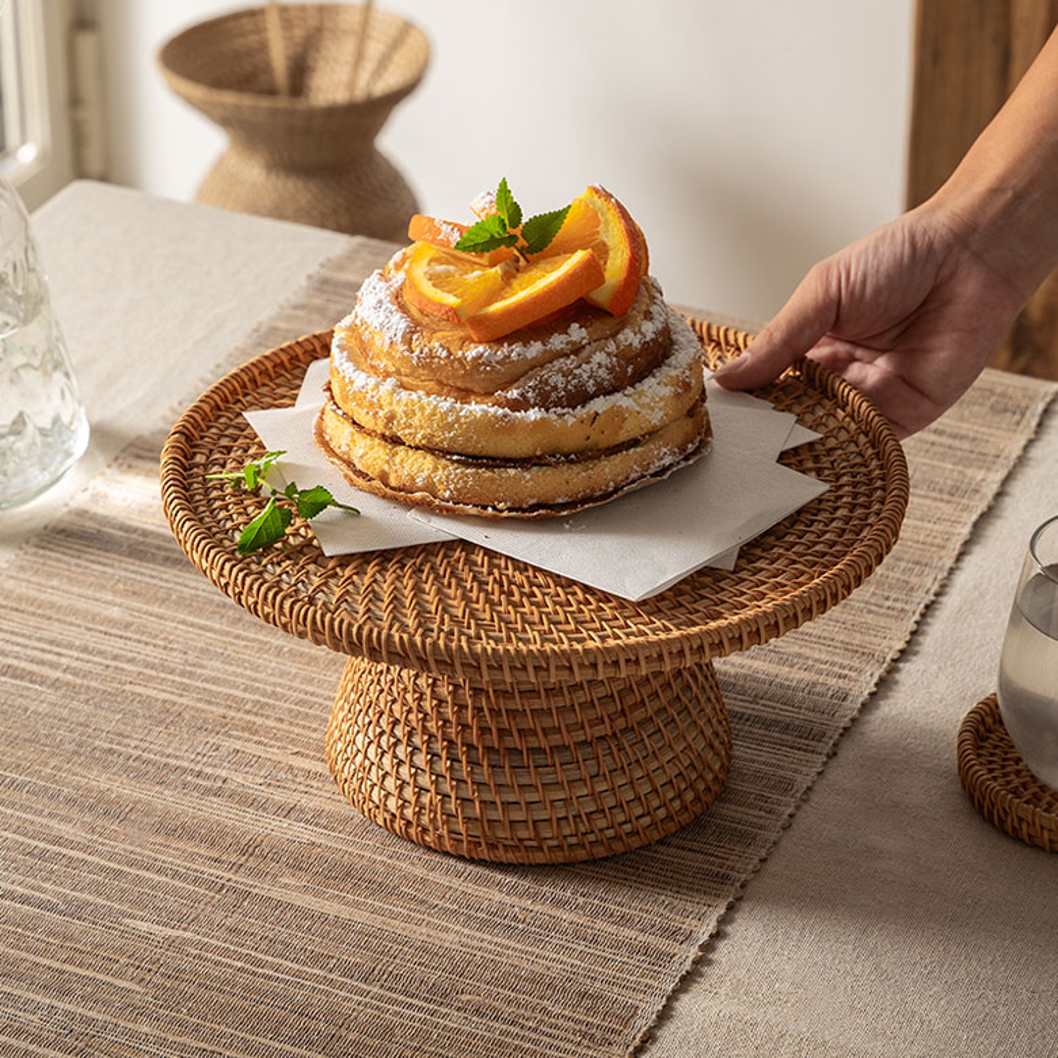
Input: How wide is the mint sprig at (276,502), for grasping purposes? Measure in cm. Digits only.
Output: 3.9
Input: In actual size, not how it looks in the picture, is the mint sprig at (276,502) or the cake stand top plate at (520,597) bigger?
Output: cake stand top plate
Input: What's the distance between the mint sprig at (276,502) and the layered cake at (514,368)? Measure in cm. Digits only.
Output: 11.1
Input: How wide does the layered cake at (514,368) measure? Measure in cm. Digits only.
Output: 15.3
